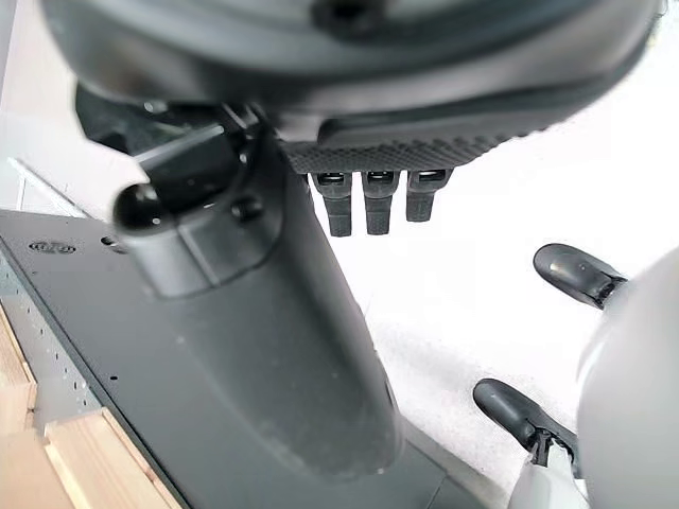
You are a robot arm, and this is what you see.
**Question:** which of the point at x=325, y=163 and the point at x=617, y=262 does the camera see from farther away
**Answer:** The point at x=617, y=262

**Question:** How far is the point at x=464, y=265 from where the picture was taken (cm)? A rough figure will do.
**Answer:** ~58 centimetres

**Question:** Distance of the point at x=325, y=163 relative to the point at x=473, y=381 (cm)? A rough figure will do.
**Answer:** ~59 centimetres

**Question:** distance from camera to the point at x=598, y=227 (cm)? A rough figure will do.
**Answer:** ~48 centimetres

